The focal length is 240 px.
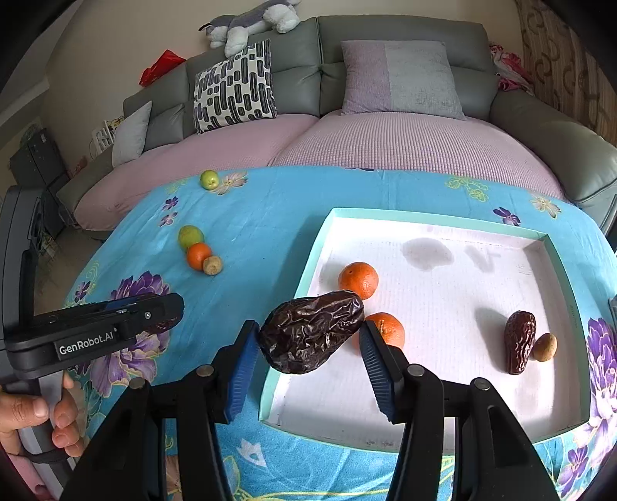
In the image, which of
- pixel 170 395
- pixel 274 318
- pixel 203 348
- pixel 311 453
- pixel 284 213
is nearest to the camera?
pixel 170 395

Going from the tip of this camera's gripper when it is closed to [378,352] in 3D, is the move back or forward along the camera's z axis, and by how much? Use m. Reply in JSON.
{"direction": "back", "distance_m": 0.041}

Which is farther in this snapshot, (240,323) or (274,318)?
(240,323)

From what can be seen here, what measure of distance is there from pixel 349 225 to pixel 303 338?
0.195 meters

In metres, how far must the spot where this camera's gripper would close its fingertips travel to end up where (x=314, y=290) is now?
0.097

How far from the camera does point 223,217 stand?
35.4 centimetres

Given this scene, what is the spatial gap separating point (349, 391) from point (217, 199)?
37.6cm

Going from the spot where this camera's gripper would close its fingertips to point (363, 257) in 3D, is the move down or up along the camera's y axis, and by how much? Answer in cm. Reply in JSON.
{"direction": "up", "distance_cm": 4.5}

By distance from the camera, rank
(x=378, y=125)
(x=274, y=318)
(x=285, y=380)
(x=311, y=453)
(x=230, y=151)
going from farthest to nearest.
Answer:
(x=230, y=151), (x=378, y=125), (x=285, y=380), (x=311, y=453), (x=274, y=318)

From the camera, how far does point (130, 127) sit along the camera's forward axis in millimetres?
968

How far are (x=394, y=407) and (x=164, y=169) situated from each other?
0.870 meters

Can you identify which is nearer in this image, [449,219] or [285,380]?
[285,380]

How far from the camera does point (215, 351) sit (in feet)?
0.672

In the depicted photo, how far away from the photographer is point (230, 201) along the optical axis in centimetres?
38.4

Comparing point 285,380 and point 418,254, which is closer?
point 285,380

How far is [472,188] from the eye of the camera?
0.979 ft

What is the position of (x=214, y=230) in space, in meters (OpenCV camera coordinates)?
(-0.140, -0.052, 0.337)

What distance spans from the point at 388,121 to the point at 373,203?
1.279 feet

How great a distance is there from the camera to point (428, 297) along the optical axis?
0.201 meters

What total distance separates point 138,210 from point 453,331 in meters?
0.626

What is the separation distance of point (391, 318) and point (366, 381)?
0.054 meters

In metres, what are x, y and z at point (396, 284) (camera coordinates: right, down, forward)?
(0.087, 0.019, 0.218)

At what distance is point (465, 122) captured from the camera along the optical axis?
496 millimetres

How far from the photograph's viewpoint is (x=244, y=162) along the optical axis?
21.37 inches

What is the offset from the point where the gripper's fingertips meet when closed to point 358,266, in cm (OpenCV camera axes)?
(4.4, -3.5, 7.4)

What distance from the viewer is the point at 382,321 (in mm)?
162

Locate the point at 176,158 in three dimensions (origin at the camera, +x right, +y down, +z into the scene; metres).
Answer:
(-0.459, -0.373, 0.678)
